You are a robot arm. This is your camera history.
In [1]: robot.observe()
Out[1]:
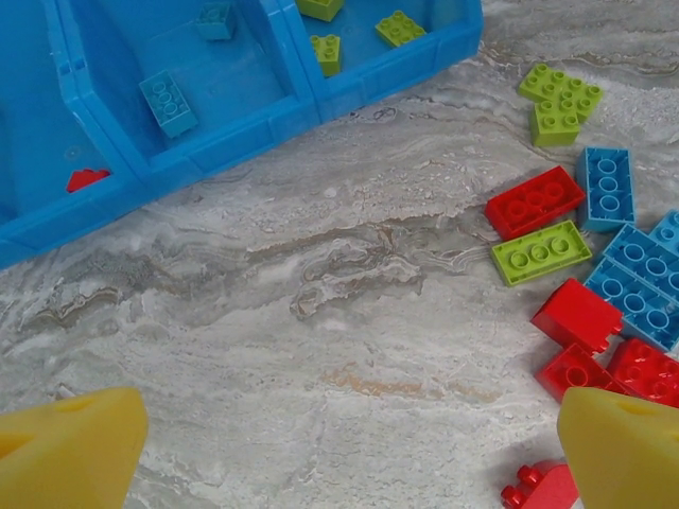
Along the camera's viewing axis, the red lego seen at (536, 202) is 31.8 cm out.
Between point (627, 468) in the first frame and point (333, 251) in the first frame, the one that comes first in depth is point (627, 468) in the first frame.
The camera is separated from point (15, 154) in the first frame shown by 41.7 cm.
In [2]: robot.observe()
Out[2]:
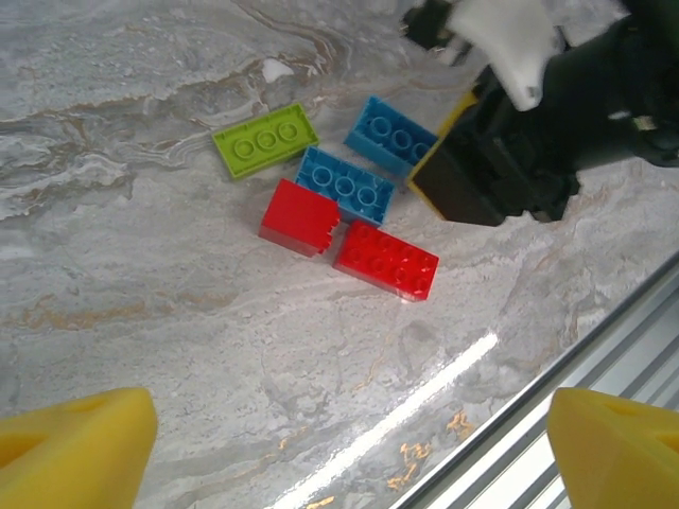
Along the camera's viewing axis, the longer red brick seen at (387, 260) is 27.2 cm out.
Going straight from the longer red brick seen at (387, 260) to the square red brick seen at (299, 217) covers 6.5 cm.
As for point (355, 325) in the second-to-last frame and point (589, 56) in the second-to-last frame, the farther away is point (589, 56) in the second-to-last frame.
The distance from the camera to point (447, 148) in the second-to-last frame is 36.2 cm.
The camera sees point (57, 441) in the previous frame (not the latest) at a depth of 6.7 cm.
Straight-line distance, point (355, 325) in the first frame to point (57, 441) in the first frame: 25.4 cm.
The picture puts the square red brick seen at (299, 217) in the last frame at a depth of 25.0 cm.
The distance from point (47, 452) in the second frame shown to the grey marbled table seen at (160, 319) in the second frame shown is 19.5 cm.
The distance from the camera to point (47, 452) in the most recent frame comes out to 6.3 cm.
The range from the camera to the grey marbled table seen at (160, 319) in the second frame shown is 24.8 cm.
